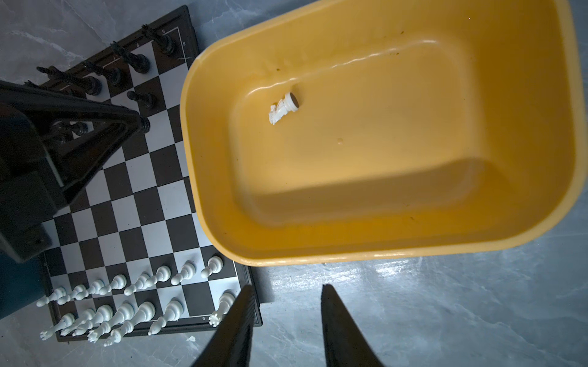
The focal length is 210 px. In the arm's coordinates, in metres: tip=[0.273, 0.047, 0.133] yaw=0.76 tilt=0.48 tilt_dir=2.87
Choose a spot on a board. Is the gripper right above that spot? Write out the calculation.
Board: at (129, 228)
Where the gripper would land: (308, 240)
Gap right in the picture ≈ -0.218 m
Gap up in the picture ≈ -0.014 m, after correcting for the viewing angle (in raw pixels, the point is above the landing spot)
Picture right, in the arm's axes = (cos(yaw), sin(yaw)) = (cos(0.76), sin(0.76)) = (0.725, 0.689)
Picture up, in the arm's axes = (-sin(yaw), cos(yaw)) = (-0.689, 0.725)
Move = gap right × picture right + gap up × picture up = -0.218 × (0.725, 0.689) + (-0.014) × (-0.689, 0.725) = (-0.148, -0.160) m
Goal = tip + move = (0.273, 0.047) + (-0.148, -0.160) = (0.125, -0.113) m
Length of the move = √((-0.148)² + (-0.160)²) = 0.218 m
Lined up (within 0.02 m)? 0.218 ≥ 0.02, so no
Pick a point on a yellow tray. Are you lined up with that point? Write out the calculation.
Yellow tray: at (427, 153)
Where the gripper would land: (308, 240)
Gap right in the picture ≈ 0.098 m
Gap up in the picture ≈ 0.065 m
Picture right, in the arm's axes = (cos(yaw), sin(yaw)) = (cos(0.76), sin(0.76)) = (0.725, 0.689)
Picture up, in the arm's axes = (-sin(yaw), cos(yaw)) = (-0.689, 0.725)
Move = gap right × picture right + gap up × picture up = 0.098 × (0.725, 0.689) + 0.065 × (-0.689, 0.725) = (0.026, 0.115) m
Goal = tip + move = (0.273, 0.047) + (0.026, 0.115) = (0.299, 0.162) m
Length of the move = √(0.026² + 0.115²) = 0.118 m
Lined up (within 0.02 m)? 0.118 ≥ 0.02, so no
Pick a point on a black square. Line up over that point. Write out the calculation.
Black square: at (180, 226)
Where the gripper would land: (308, 240)
Gap right in the picture ≈ -0.146 m
Gap up in the picture ≈ -0.007 m, after correcting for the viewing angle (in raw pixels, the point is above the landing spot)
Picture right, in the arm's axes = (cos(yaw), sin(yaw)) = (cos(0.76), sin(0.76)) = (0.725, 0.689)
Picture up, in the arm's axes = (-sin(yaw), cos(yaw)) = (-0.689, 0.725)
Move = gap right × picture right + gap up × picture up = -0.146 × (0.725, 0.689) + (-0.007) × (-0.689, 0.725) = (-0.101, -0.106) m
Goal = tip + move = (0.273, 0.047) + (-0.101, -0.106) = (0.172, -0.059) m
Length of the move = √((-0.101)² + (-0.106)²) = 0.146 m
Lined up already (within 0.02 m)? 0.146 ≥ 0.02, so no
